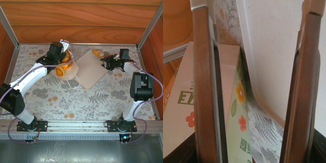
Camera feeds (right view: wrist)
[INFO] the bag near (172, 120) lateral offset from jaws: left: 5.2 inches
